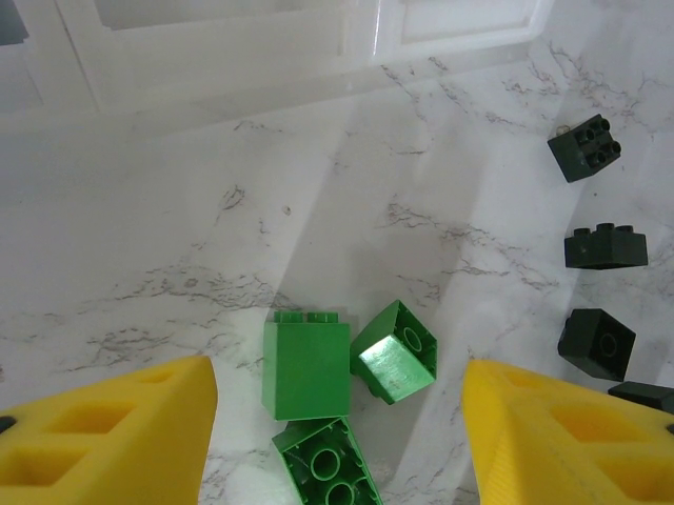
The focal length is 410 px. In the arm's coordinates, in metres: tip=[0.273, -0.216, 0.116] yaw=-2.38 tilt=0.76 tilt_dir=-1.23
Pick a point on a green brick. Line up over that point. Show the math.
Green brick: pixel (394, 352)
Where the gripper would land: (270, 351)
Error right in the picture ≈ 0.056 m
Error up in the picture ≈ -0.001 m
Picture right, in the arm's axes = (cos(yaw), sin(yaw)) = (cos(-2.38), sin(-2.38)) = (-0.724, -0.690)
Picture up, in the arm's axes = (-sin(yaw), cos(yaw)) = (0.690, -0.724)
Move = error right × picture right + error up × picture up = 0.056 × (-0.724, -0.690) + (-0.001) × (0.690, -0.724) = (-0.041, -0.038) m
Target = tip + move = (0.273, -0.216) + (-0.041, -0.038) = (0.232, -0.254) m
Length of the move = √((-0.041)² + (-0.038)²) = 0.056 m
Lined up before the move (within 0.02 m)? 0.056 ≥ 0.02, so no
